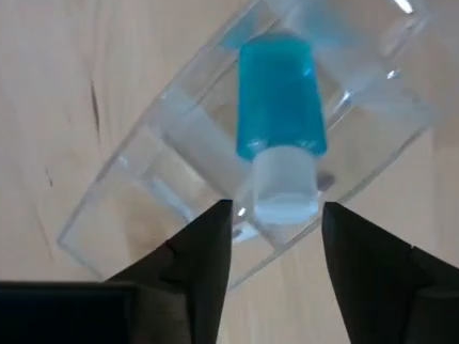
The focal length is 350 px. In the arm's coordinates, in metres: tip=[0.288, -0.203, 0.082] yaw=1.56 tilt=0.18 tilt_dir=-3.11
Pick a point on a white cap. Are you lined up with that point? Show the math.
White cap: pixel (285, 186)
Going straight down, the gripper lands at: (276, 215)
Gap right in the image ~ 0.002 m
Gap up in the image ~ 0.011 m
Image right, in the arm's axes = (cos(yaw), sin(yaw)) = (cos(1.56), sin(1.56)) = (0.011, 1.000)
Image up, in the arm's axes = (-sin(yaw), cos(yaw)) = (-1.000, 0.011)
Move = gap right * image right + gap up * image up = 0.002 * (0.011, 1.000) + 0.011 * (-1.000, 0.011) = (-0.011, 0.002) m
Target = tip + move = (0.288, -0.203) + (-0.011, 0.002) = (0.277, -0.201) m
Distance to move = sqrt((-0.011)**2 + 0.002**2) = 0.011 m
Lined up (within 0.02 m)? 0.011 < 0.02, so yes
